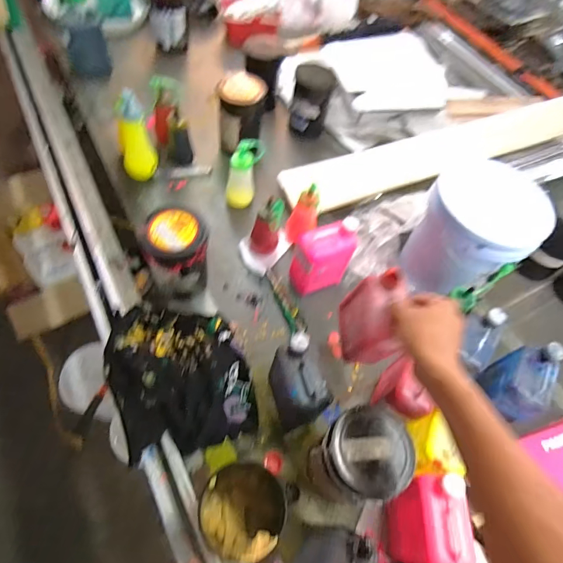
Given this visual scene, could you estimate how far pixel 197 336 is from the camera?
0.634 m

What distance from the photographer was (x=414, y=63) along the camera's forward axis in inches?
41.62

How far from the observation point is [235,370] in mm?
632

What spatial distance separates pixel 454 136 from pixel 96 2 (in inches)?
42.65

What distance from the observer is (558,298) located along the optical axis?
84.5 centimetres

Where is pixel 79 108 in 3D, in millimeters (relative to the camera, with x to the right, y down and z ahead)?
(-507, -433, 955)

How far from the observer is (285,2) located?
1164 millimetres

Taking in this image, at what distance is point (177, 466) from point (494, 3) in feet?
9.271

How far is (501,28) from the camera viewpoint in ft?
6.991

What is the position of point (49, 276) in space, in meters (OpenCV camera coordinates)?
(-0.798, -0.017, 1.311)

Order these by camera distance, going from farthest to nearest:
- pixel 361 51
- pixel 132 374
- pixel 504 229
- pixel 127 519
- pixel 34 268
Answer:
pixel 34 268
pixel 127 519
pixel 361 51
pixel 504 229
pixel 132 374

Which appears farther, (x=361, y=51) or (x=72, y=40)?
(x=361, y=51)

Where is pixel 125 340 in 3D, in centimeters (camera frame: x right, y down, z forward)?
(-24.8, 9.4, 60.6)

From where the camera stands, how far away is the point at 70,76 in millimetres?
994

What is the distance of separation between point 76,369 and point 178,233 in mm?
767

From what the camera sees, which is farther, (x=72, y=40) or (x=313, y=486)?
(x=72, y=40)

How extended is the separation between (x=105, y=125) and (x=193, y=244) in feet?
1.668

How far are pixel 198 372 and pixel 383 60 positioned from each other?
96.8 centimetres

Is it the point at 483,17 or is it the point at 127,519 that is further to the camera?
the point at 483,17

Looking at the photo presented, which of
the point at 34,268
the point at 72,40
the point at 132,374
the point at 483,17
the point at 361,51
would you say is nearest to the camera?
the point at 132,374

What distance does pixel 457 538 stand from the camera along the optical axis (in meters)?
0.461

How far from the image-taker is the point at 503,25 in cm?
212.1

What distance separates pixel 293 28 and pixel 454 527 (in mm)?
1381
